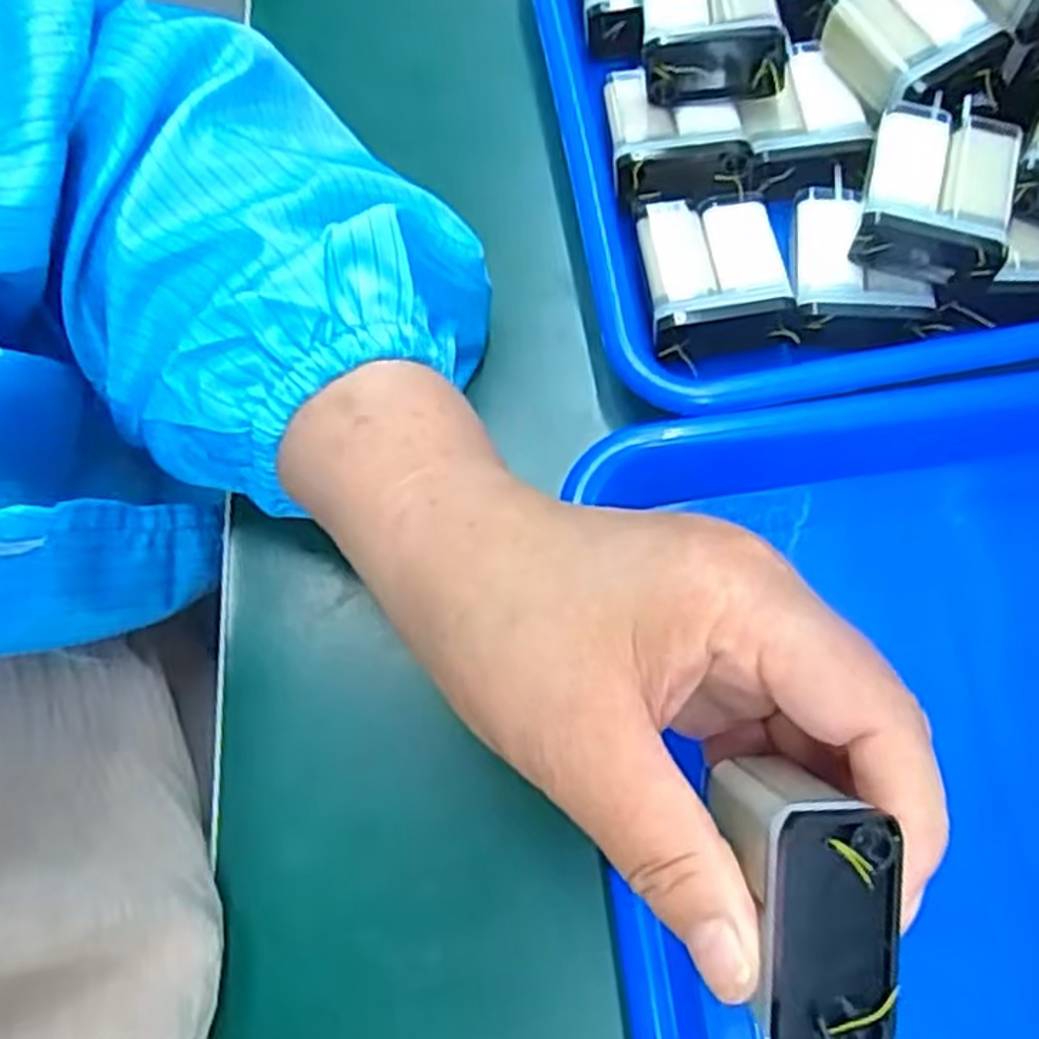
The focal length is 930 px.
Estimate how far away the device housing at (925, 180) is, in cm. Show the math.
Endpoints: (968, 98), (926, 282)
True size ≈ 6.3 cm
Apparent size = √((968 - 926)² + (282 - 98)²) = 189 px
Distance = focal length · true size / apparent size = 930 · 6.3 / 189 = 31.0 cm
